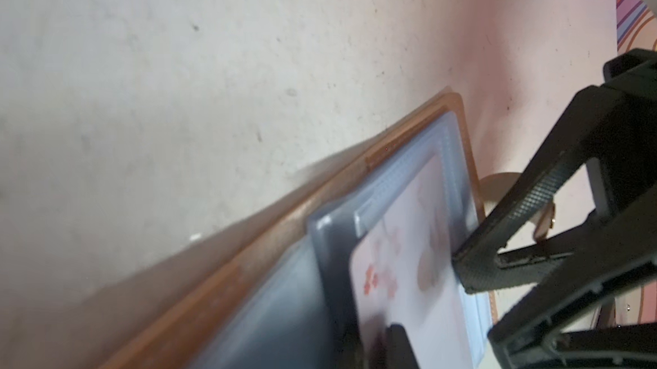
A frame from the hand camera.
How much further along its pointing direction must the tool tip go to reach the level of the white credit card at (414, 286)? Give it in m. 0.023 m
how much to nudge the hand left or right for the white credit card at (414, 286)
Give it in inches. right by 0.5 in
